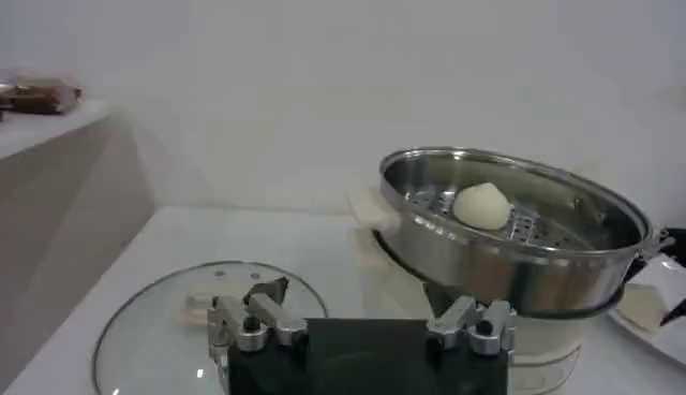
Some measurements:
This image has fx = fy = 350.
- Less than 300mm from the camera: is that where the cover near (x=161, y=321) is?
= No
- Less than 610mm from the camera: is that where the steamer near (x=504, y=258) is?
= Yes
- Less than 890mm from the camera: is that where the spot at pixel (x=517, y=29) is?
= Yes
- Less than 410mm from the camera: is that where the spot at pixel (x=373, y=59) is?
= No
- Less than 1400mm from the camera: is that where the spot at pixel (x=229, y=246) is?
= Yes
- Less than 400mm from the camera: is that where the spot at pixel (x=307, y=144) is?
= No
